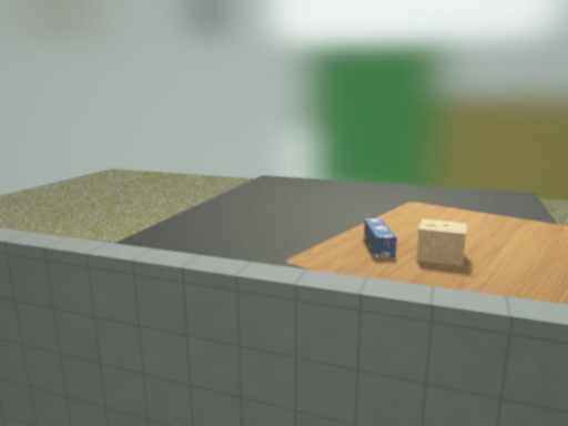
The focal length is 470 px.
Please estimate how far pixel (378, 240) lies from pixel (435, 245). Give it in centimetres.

8.8

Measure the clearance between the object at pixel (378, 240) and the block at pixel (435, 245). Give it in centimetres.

3.2

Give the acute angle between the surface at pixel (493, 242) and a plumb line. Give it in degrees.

90

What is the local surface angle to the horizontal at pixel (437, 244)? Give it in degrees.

90

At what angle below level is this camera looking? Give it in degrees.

15

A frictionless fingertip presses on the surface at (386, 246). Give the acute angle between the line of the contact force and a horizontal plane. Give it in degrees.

0

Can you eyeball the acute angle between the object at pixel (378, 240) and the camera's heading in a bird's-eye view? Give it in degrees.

1

